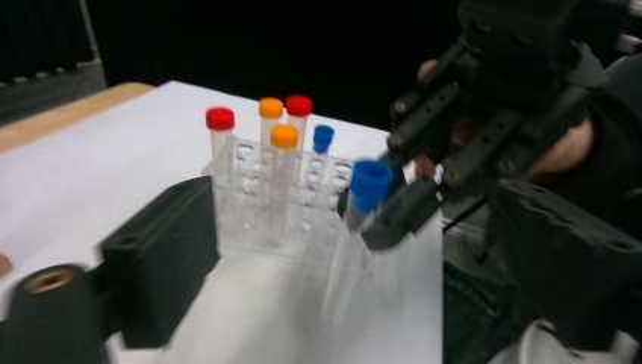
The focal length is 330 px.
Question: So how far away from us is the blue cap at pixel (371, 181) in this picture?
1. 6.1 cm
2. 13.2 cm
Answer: 2

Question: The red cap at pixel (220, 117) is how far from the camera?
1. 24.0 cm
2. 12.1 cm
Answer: 1

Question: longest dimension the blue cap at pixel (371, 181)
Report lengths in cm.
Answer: 2.1 cm

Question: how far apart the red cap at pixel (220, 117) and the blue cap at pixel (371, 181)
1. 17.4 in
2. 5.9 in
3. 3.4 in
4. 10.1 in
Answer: 2

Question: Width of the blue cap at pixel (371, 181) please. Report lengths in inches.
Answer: 0.6 in

